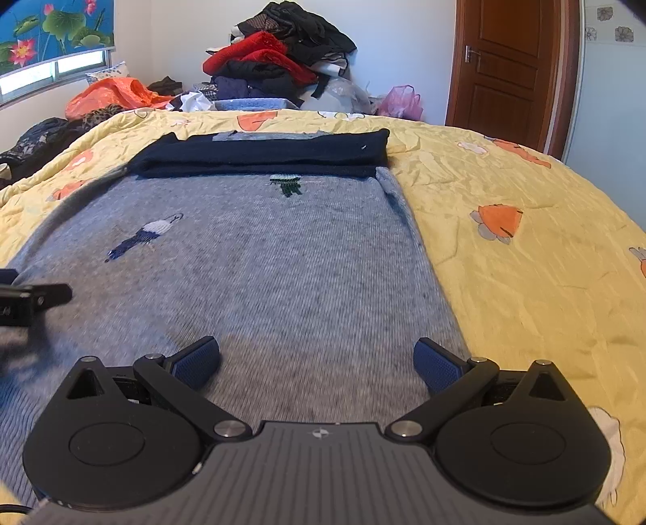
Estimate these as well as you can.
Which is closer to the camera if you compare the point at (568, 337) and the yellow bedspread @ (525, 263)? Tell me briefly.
Should be the point at (568, 337).
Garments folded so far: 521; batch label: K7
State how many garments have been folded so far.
521 garments
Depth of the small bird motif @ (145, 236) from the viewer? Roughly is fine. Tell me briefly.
Depth: 229 mm.
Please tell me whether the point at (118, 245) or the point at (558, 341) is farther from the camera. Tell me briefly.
I'd go with the point at (118, 245).
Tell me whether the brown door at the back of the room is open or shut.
The brown door looks shut.
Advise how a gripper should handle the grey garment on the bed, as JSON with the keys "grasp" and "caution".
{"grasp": "pinch the fabric gently at an edge", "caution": "lift slowly so the knit does not stretch or snag"}
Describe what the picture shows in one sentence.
A black gripper faces a grey knitted garment with a dark band spread on a yellow bedspread, with a pile of clothes and a brown door behind.
